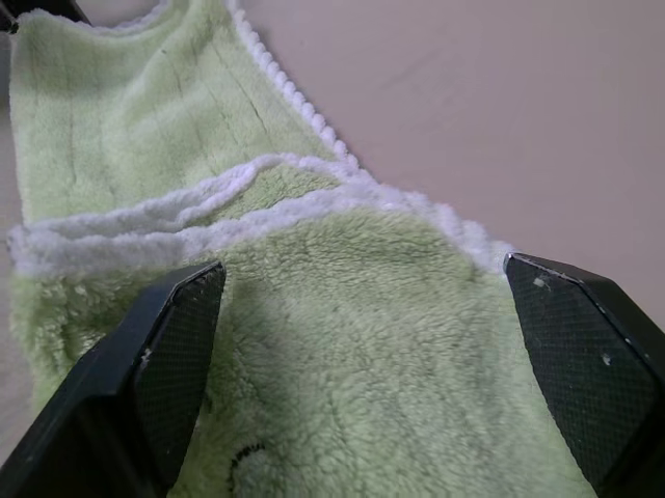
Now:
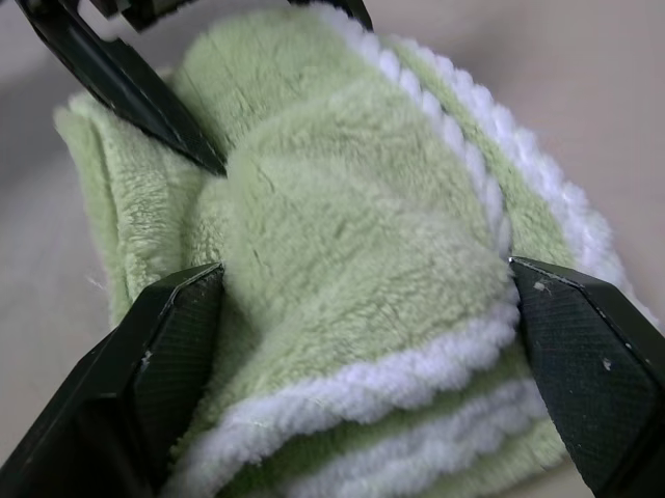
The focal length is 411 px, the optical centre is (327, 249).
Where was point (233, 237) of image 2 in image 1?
moved
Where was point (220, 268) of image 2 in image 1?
on the gripper
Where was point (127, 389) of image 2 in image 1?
on the gripper
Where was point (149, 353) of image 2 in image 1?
on the gripper
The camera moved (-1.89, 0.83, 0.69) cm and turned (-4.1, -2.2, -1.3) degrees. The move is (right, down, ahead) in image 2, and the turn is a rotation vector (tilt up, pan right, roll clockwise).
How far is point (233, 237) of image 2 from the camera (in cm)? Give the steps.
In image 1: it moved, so can't triangulate
Estimated depth ~ 9.8 cm
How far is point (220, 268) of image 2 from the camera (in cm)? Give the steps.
In image 1: it moves with the camera, so can't triangulate
Estimated depth ~ 9.3 cm
